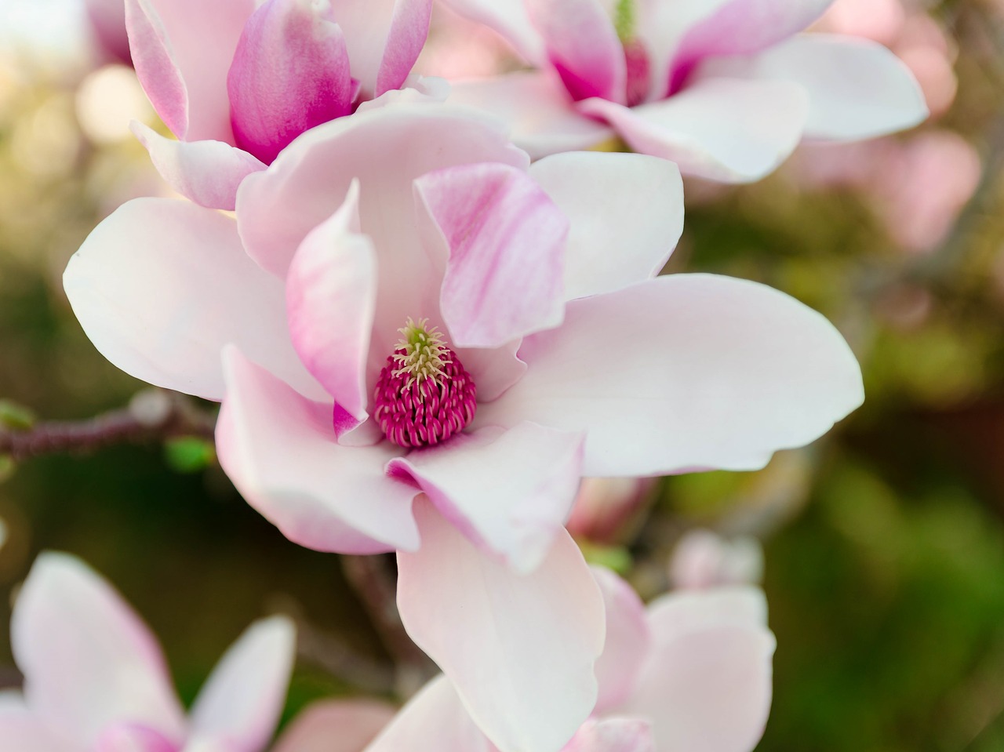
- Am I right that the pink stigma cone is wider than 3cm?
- No
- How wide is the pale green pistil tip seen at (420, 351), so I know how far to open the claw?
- 1.0cm
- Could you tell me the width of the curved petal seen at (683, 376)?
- 3.4cm
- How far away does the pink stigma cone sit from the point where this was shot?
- 25.8cm
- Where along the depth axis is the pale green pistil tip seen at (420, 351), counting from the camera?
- 25.9cm
